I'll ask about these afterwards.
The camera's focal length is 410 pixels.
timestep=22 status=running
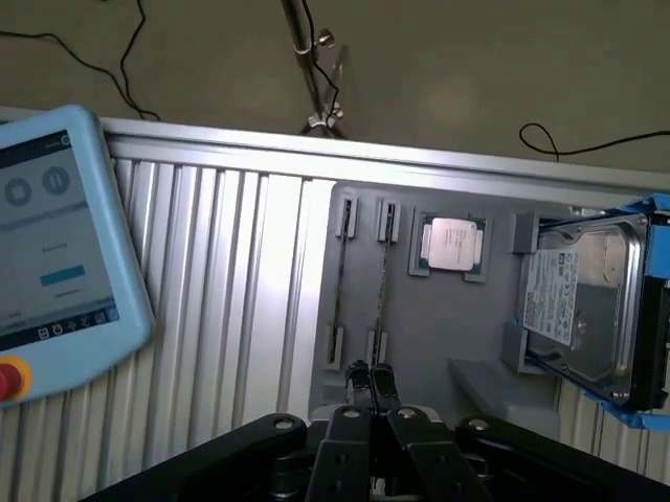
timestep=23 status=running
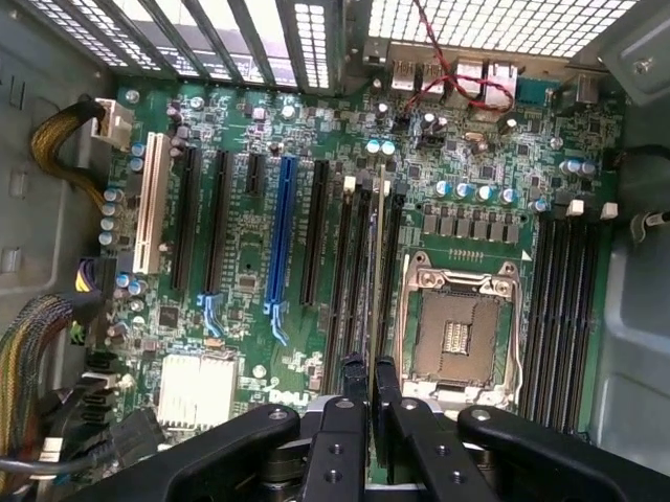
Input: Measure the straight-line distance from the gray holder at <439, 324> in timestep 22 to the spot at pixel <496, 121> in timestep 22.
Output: Roughly 102.0 cm in a straight line.
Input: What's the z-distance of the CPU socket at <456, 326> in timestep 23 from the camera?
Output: Close to 25.7 cm.
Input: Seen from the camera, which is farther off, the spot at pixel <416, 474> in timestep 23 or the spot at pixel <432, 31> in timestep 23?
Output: The spot at pixel <432, 31> in timestep 23, by depth.
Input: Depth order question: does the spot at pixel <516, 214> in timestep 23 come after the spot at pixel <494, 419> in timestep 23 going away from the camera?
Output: Yes.
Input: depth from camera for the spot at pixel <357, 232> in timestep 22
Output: 35.9 cm or so.
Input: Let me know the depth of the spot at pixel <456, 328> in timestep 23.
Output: 25.7 cm.
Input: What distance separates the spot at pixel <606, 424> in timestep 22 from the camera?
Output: I'd estimate 35.7 cm.
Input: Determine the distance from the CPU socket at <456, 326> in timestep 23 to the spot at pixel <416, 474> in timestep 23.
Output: Straight line: 18.4 cm.
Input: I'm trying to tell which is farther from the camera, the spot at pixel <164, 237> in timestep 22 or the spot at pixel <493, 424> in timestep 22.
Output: It would be the spot at pixel <164, 237> in timestep 22.
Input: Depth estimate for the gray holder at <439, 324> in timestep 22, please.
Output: Close to 35.4 cm.
